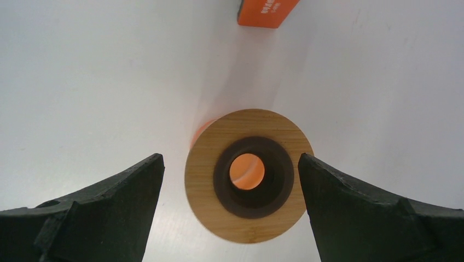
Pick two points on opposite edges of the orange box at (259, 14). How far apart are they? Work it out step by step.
True size ~ 5.8 cm
Opposite edges: (238, 14), (288, 14)
Size in the image = 288 - 238 = 50 px
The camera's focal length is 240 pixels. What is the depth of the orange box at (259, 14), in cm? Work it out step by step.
Distance = focal length * true size / size in the image = 240 * 5.8 / 50 = 27.8 cm
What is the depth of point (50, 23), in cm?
26.3
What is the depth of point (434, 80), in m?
0.369
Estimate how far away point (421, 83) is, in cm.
36.4
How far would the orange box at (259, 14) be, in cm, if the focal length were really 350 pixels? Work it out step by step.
Distance = focal length * true size / size in the image = 350 * 5.8 / 50 = 40.6 cm
